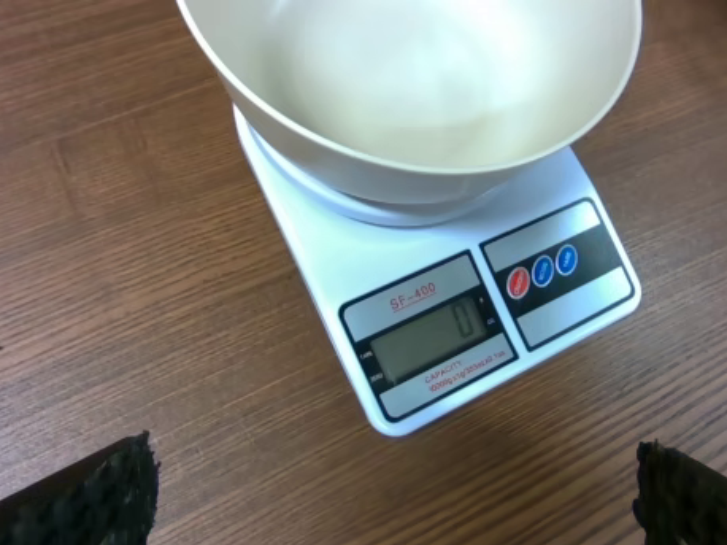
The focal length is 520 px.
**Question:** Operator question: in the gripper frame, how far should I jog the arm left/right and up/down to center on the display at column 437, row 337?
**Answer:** Go 1.4 centimeters to the right and 4.9 centimeters down.

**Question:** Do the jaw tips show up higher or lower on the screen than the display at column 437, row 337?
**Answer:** In the camera image, the jaw tips appear lower than the display at column 437, row 337.

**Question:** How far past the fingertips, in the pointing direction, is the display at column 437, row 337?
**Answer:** Estimated 12.6 centimeters.

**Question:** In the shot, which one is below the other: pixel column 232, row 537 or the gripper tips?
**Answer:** Pixel column 232, row 537 appears below the gripper tips in the shot.

